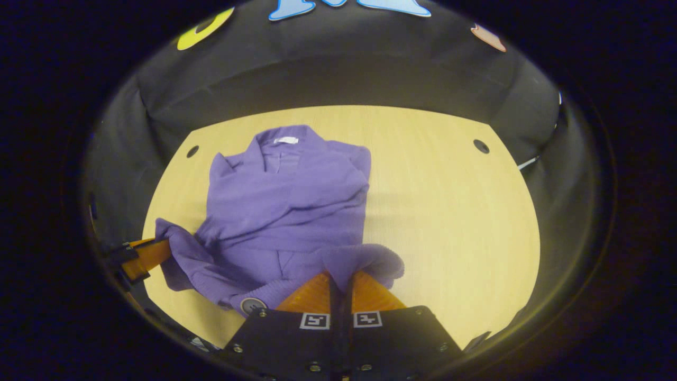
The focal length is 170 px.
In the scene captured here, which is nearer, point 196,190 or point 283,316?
point 283,316

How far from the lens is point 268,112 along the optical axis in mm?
465

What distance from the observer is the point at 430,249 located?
0.229 meters

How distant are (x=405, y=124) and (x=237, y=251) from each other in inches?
19.04

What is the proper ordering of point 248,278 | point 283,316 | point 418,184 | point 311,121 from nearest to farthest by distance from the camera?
1. point 283,316
2. point 248,278
3. point 418,184
4. point 311,121

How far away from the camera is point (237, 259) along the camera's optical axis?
0.220 m

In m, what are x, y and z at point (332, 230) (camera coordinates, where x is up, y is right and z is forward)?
(-0.059, -0.010, 0.239)

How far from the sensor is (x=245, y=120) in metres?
0.462

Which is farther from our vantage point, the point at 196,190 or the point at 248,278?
the point at 196,190

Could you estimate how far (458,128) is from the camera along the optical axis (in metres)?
0.371

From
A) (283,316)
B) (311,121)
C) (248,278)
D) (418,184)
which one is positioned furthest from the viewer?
(311,121)

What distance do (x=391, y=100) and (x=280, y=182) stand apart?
40.0 centimetres

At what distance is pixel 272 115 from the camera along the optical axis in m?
0.451

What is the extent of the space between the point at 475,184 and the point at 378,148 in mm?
236

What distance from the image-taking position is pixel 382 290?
98 millimetres

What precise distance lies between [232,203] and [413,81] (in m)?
0.535

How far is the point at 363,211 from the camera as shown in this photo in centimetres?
25.8

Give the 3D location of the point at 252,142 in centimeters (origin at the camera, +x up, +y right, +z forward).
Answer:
(13.5, -19.8, 33.2)

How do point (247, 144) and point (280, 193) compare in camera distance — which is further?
point (247, 144)

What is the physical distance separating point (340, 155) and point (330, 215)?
124 mm

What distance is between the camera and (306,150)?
1.050 feet

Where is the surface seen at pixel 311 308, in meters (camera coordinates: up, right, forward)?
(-0.075, -0.016, 0.077)

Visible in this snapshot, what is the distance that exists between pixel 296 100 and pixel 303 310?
539 mm
